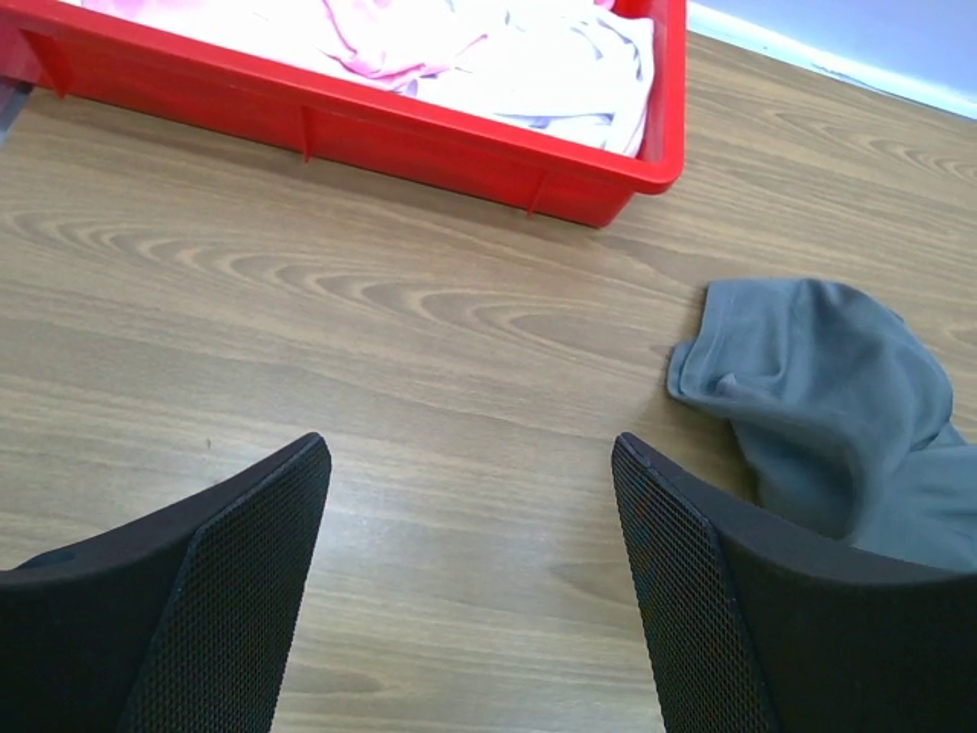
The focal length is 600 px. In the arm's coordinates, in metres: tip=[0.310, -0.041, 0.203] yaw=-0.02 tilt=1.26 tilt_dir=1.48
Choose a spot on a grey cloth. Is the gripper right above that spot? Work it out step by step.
Grey cloth: at (835, 400)
Where the gripper would land: (402, 537)
Offset right in the image ≈ 0.275 m
Offset up in the image ≈ 0.091 m
Image right, in the arm's axes = (cos(yaw), sin(yaw)) = (cos(-0.02), sin(-0.02)) = (1.000, -0.020)
Image up, in the arm's axes = (-sin(yaw), cos(yaw)) = (0.020, 1.000)
Move = offset right · image right + offset up · image up = 0.275 · (1.000, -0.020) + 0.091 · (0.020, 1.000) = (0.277, 0.085) m
Goal = tip + move = (0.310, -0.041) + (0.277, 0.085) = (0.587, 0.044) m
Distance to move = √(0.277² + 0.085²) = 0.290 m
Lined up (within 0.02 m)? 0.290 ≥ 0.02, so no
